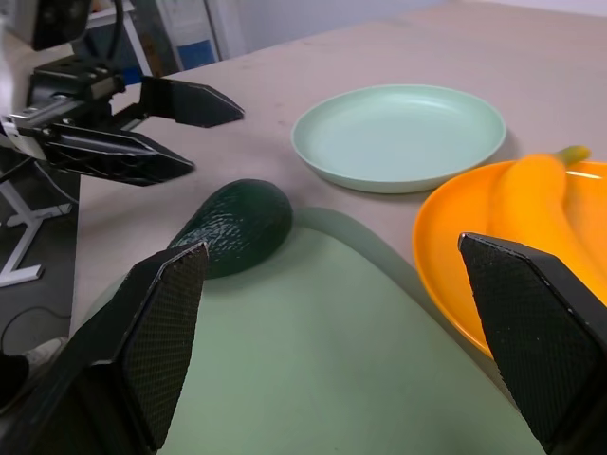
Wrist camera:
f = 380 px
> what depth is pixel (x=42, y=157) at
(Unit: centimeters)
19.9 cm.
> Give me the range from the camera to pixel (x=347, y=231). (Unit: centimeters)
27.7 cm.
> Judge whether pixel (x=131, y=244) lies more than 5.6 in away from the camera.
Yes.
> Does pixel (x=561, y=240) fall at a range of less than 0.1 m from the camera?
No.
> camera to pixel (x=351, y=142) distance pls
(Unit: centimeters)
38.2 cm.
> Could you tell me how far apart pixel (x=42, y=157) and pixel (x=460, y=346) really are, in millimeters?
245 mm.
